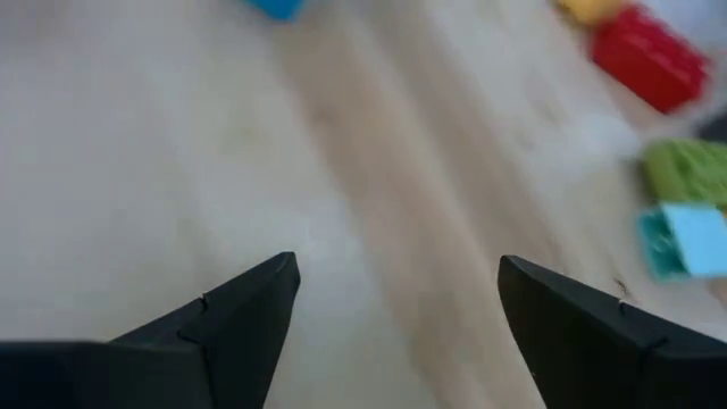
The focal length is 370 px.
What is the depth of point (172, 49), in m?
0.117
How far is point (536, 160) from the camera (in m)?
0.153
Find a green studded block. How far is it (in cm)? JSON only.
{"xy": [685, 163], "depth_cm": 17.7}
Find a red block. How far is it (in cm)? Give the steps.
Position in the image: (650, 58)
Endpoints: (604, 24), (699, 95)
Size in the image = √((699 - 604)² + (95 - 24)²) = 119 px
Physical size ≈ 6.2 cm
Distance = focal length · physical size / size in the image = 370 · 6.2 / 119 = 19.3 cm
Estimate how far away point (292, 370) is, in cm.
9.8
